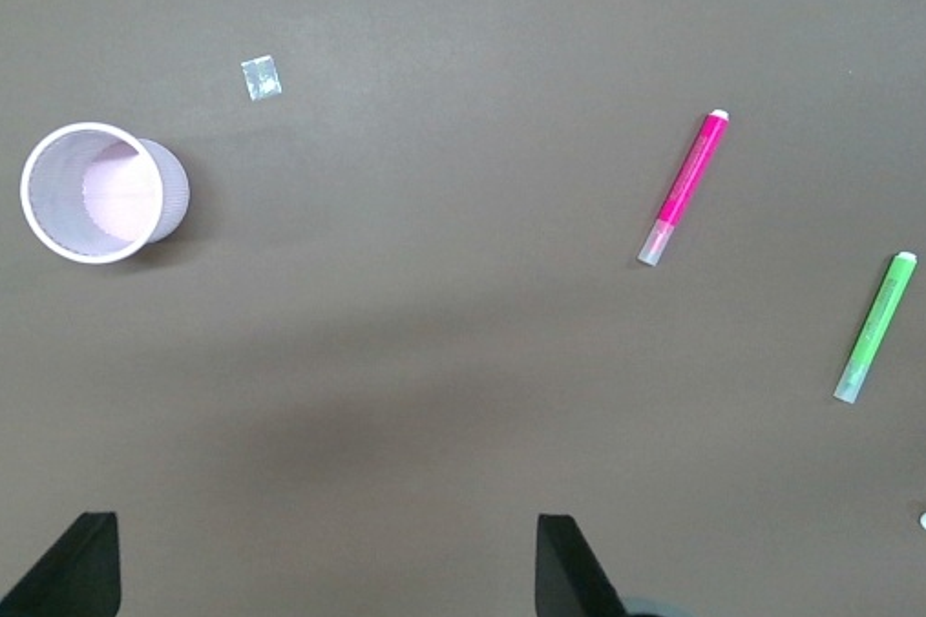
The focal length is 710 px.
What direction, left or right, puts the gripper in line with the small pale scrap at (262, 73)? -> left
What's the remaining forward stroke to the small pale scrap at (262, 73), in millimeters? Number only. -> 389
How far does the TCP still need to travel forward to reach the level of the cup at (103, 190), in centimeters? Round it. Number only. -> 38
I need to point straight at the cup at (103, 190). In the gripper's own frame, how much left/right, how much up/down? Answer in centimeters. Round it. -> left by 20; up by 8
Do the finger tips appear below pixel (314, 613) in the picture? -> no
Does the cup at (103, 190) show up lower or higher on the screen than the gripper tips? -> higher
